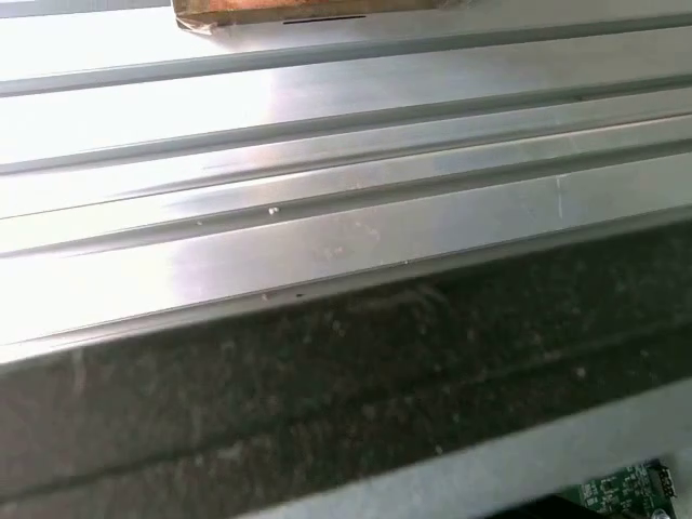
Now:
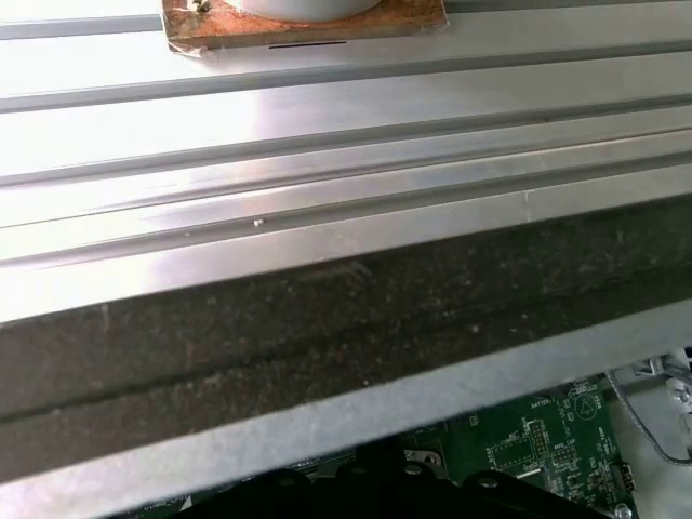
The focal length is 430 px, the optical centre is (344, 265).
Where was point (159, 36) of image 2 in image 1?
[167, 12]
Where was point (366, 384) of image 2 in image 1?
[438, 452]
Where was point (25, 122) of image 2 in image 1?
[29, 106]
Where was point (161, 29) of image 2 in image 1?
[169, 5]
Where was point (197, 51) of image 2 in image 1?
[207, 27]
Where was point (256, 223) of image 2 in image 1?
[271, 211]
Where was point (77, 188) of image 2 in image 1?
[84, 176]
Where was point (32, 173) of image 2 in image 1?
[38, 160]
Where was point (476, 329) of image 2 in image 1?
[582, 373]
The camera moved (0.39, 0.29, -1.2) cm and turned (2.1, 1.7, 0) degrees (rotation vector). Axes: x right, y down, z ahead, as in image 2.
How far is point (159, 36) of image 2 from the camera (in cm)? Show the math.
Match in image 1: (167, 12)
Lens distortion: small
Without the rotation = (167, 12) rotated by (-2.1, -1.7, 0) degrees = (156, 30)
Shift in y = 30 - 36 = -6 px, too small to triangulate
Depth by eye ≈ 22.5 cm
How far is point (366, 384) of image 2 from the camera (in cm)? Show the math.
Match in image 1: (438, 452)
Lens distortion: small
Without the rotation = (438, 452) rotated by (-2.1, -1.7, 0) degrees = (426, 470)
Shift in y = 470 - 384 = 86 px
Pixels from centre = 470 - 265 = 205 px
Depth = (focal length · move down - pixels from centre · move ahead) / shift = (430 · 0.29 - 205 · (-1.2)) / 86 = (124.7 - (-246)) / 86 = 370.7 / 86 = 4.3 cm
